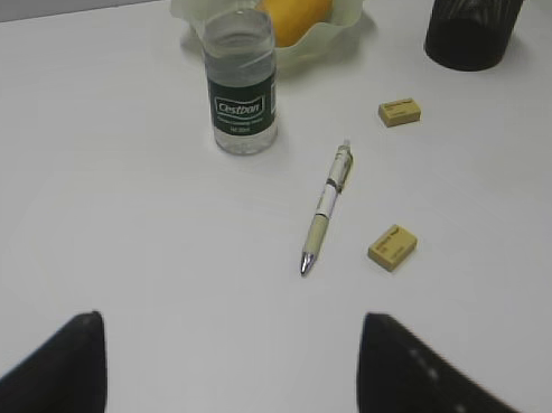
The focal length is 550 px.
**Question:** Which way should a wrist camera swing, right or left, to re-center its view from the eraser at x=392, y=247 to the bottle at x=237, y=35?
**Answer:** left

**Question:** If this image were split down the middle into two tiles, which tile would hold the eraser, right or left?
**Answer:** right

